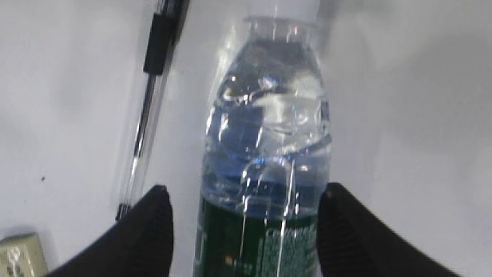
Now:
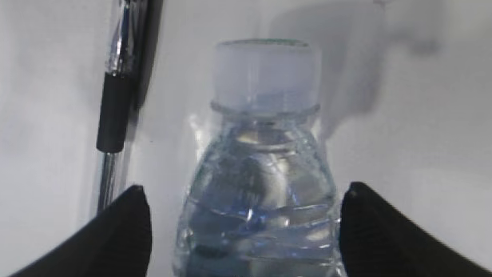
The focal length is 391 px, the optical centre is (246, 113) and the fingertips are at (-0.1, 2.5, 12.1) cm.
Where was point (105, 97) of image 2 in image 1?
[152, 32]
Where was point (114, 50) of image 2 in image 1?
out of view
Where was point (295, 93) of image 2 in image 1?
[303, 8]
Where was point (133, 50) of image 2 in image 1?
out of view
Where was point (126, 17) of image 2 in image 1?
out of view
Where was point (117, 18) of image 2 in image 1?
out of view
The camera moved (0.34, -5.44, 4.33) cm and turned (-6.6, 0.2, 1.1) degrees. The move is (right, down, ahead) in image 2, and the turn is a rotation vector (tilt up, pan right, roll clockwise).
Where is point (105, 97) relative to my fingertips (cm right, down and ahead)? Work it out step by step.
In image 1: (152, 32)
Lens distortion: small
Corrected for the turn = (152, 32) rotated by (6.6, -0.2, -1.1) degrees = (146, -15)
Disparity in y = -15 - 97 = -112 px
Pixels from centre = -15 - 113 = -128 px
Depth = (focal length * move down - pixels from centre * move ahead) / disparity = (391 * (-5.44) - (-128) * 4.33) / (-112) = (-2127.04 - (-554.24)) / (-112) = -1572.8 / (-112) = 14.0 cm
Right of the camera = (x - centre x) * depth / focal length = (105 - 246) * 14.0 / 391 = -5.0 cm
Down from the camera = (y - centre y) * depth / focal length = (97 - 113) * 14.0 / 391 = -0.6 cm
From the fingertips = (right, down, depth) - fingertips = (-5.0, -0.6, 14.0) - (-0.1, 2.5, 12.1) = (-4.9, -3.1, 1.9) cm
Between the fingers? no
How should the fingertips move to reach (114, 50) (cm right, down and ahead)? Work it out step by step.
In image 1: out of view, so can't triangulate
Depth by eye: about 13.6 cm
Right of the camera = (x - centre x) * depth / focal length = (114 - 246) * 13.6 / 391 = -4.6 cm
Down from the camera = (y - centre y) * depth / focal length = (50 - 113) * 13.6 / 391 = -2.2 cm
From the fingertips = (right, down, depth) - fingertips = (-4.6, -2.2, 13.6) - (-0.1, 2.5, 12.1) = (-4.5, -4.7, 1.5) cm
Between the fingers? no
